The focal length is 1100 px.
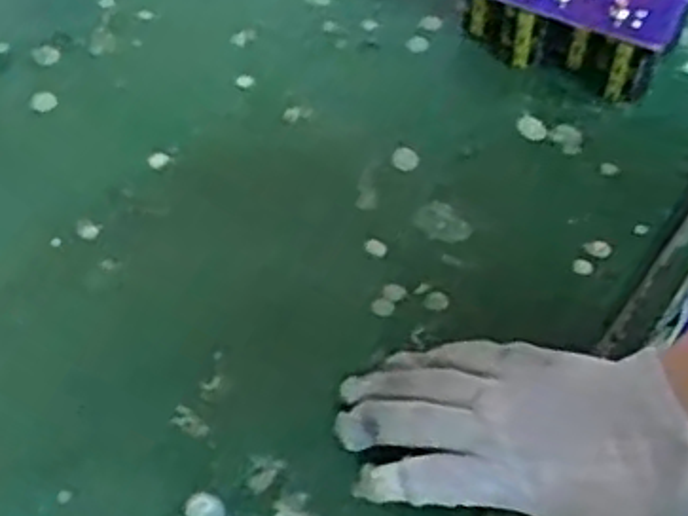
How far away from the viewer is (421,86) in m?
0.700

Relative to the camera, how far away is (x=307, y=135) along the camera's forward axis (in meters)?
0.672

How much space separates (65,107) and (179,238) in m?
0.133

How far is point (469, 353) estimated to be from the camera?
0.547 meters

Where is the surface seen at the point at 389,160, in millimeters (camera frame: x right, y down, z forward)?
(27, -58, 657)

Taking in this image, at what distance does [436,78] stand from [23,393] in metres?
0.327

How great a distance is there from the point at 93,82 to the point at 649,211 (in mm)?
349

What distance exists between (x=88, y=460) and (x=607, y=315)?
28.0 centimetres

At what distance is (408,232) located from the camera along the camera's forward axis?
626mm

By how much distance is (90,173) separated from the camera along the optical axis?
0.645 meters

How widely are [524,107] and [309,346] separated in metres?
0.225

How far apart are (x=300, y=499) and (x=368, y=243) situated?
158mm

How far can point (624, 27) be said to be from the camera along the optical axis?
672mm

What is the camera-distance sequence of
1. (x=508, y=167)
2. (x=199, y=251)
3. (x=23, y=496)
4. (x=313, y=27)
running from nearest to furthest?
(x=23, y=496), (x=199, y=251), (x=508, y=167), (x=313, y=27)

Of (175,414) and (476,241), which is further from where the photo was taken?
(476,241)

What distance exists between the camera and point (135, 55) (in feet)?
2.313

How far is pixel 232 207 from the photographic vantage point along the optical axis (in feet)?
2.067

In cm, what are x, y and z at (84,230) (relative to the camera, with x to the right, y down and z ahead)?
(-14.8, -1.6, 62.2)

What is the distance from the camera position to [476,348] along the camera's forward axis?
54.7 cm

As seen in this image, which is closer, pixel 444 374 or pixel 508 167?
pixel 444 374

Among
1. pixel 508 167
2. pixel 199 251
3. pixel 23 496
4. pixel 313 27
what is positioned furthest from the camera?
pixel 313 27

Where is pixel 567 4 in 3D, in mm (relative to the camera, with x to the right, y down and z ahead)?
(137, -156, 679)
